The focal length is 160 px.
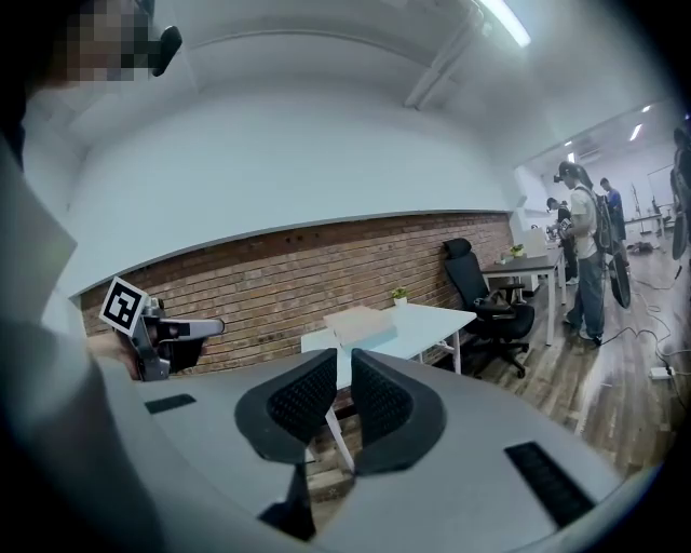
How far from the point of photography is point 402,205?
3.711 ft

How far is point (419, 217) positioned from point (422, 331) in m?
1.046

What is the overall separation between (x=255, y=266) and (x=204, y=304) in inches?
16.58

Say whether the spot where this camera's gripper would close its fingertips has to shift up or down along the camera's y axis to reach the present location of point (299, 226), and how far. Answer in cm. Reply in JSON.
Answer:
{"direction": "up", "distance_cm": 32.4}

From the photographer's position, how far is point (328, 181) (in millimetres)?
991

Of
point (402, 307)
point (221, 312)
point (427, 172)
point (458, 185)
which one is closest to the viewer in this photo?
point (221, 312)

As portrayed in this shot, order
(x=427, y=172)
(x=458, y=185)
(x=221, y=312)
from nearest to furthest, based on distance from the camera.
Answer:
(x=221, y=312) → (x=427, y=172) → (x=458, y=185)

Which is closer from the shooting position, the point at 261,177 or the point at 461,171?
the point at 261,177

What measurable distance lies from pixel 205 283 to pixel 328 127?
1431 millimetres

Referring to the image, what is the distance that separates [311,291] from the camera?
1035mm

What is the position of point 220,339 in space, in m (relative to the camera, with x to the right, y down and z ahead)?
(-0.792, 0.436, 0.843)

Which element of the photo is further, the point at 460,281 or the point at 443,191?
the point at 443,191

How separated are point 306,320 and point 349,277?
40.4 centimetres

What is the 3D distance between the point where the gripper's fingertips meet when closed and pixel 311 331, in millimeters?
986

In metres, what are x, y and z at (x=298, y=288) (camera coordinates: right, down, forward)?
(-0.302, 0.114, 1.015)

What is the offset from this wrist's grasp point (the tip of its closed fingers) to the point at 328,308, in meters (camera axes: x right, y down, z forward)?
(-0.106, 0.192, 0.946)

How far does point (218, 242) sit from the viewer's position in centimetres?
80.9

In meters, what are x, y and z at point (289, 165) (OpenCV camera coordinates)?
(-0.365, -0.685, 0.929)

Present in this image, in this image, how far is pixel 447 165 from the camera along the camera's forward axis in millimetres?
1376

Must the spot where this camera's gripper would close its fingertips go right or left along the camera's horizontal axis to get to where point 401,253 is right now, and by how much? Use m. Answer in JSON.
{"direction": "right", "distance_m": 0.440}

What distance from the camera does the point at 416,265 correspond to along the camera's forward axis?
1.275 meters

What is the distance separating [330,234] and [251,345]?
895 mm

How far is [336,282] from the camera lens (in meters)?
1.084

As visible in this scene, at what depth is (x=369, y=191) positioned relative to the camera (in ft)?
3.501

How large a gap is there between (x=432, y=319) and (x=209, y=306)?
1299 millimetres

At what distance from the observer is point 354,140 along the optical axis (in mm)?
1086

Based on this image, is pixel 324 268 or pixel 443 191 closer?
pixel 324 268
